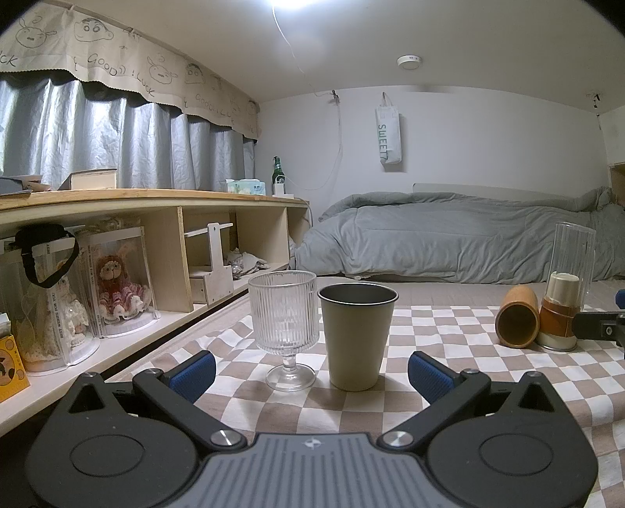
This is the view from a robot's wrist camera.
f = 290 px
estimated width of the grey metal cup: 66 mm.
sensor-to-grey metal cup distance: 269 mm.
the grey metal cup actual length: 121 mm.
